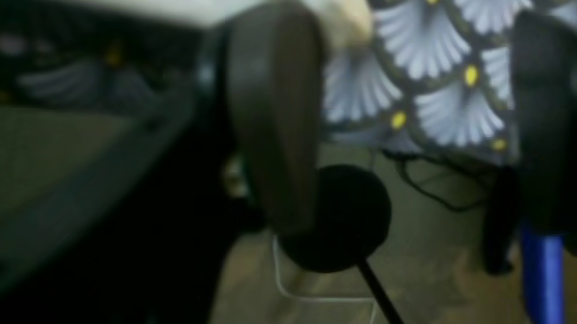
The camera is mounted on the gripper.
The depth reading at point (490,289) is 1.250 metres.
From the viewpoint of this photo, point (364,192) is 1.052 metres away.
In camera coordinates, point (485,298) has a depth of 1.258 metres.
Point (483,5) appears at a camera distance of 0.149 metres.
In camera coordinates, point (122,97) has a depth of 0.142 metres.
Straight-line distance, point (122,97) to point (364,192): 0.933 metres.
